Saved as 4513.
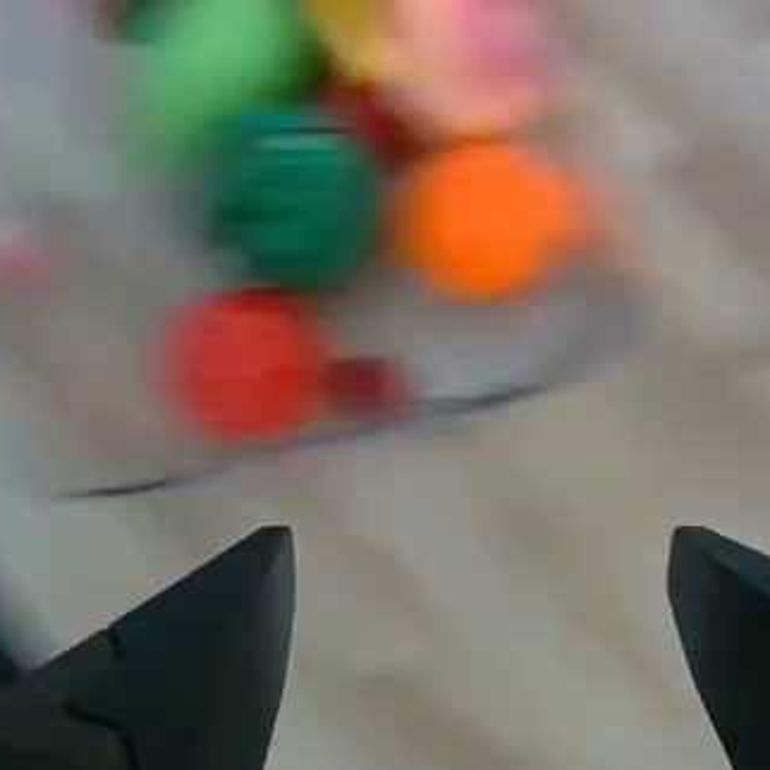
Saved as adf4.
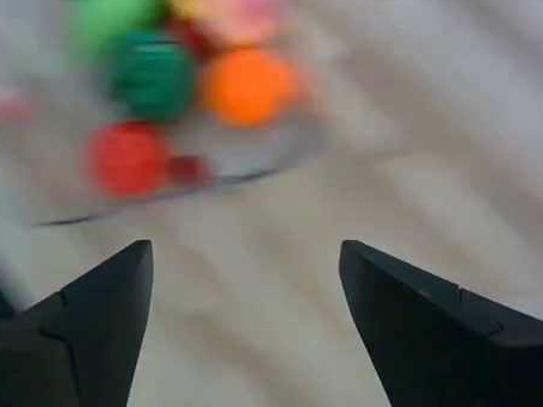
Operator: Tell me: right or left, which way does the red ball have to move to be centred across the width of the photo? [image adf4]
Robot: right
